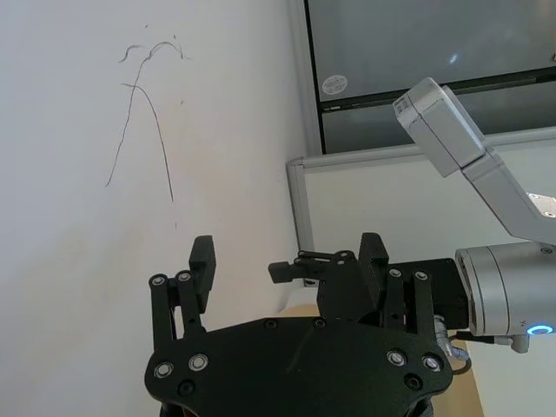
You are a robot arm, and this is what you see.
Question: What's the depth of the surface at [425, 22] in this frame?
a. 2554 millimetres b. 1682 millimetres c. 1107 millimetres d. 3879 millimetres
Answer: c.

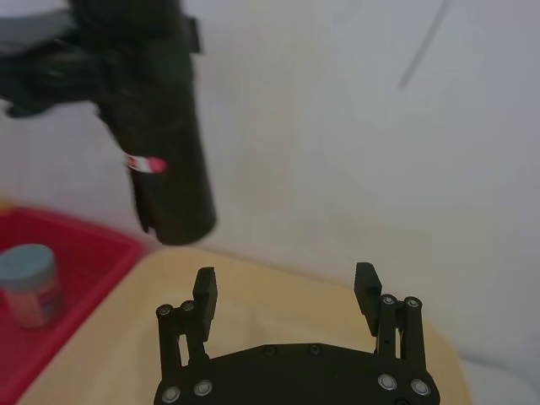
Question: What's the depth of the surface at [434, 21] in this frame?
a. 254 millimetres b. 139 millimetres c. 463 millimetres
Answer: a.

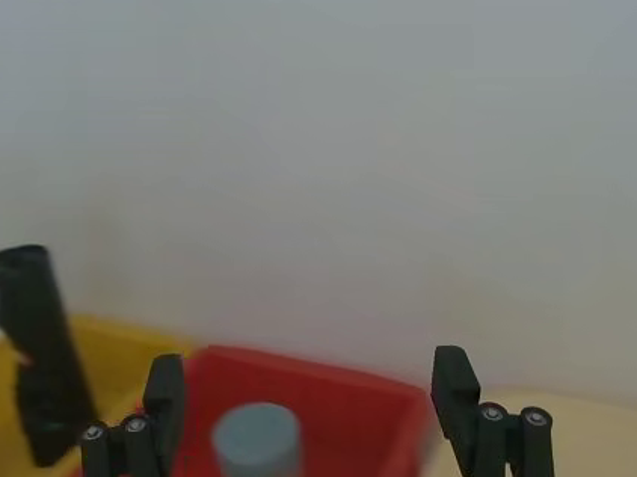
Question: What's the depth of the surface at [233, 62] in this frame?
a. 994 millimetres b. 603 millimetres c. 366 millimetres
Answer: c.

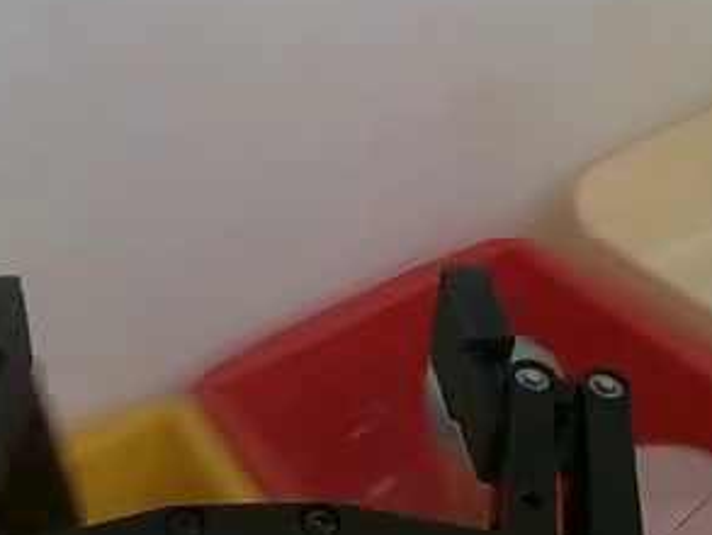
Question: What's the depth of the surface at [484, 127] in this frame?
a. 472 millimetres b. 922 millimetres c. 242 millimetres
Answer: a.

